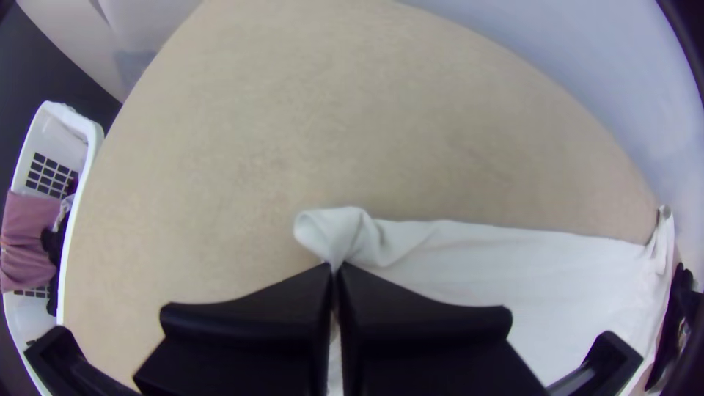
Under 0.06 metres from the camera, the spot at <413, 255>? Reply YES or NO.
NO
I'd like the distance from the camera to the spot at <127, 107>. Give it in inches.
6.4 inches
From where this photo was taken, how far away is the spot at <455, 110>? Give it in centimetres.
15.2 centimetres
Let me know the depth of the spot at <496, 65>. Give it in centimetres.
16.2 centimetres
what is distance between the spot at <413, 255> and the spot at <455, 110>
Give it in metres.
0.102 metres
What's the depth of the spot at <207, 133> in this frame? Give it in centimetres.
15.2 centimetres
